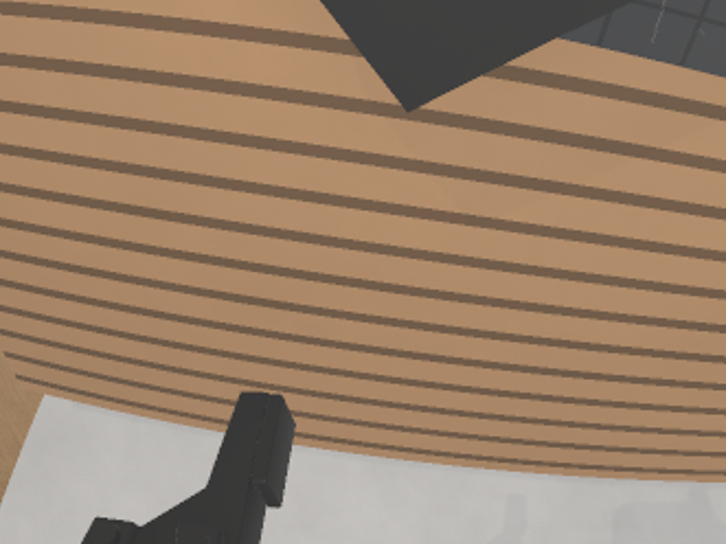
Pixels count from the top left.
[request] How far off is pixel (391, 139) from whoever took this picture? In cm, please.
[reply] about 21.0cm
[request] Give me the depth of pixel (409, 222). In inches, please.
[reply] about 9.2in
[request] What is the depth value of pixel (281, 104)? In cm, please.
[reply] about 20.7cm
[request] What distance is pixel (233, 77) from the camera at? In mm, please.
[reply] about 203mm
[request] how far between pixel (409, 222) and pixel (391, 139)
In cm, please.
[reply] about 3.2cm
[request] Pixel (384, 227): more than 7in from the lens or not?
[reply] yes
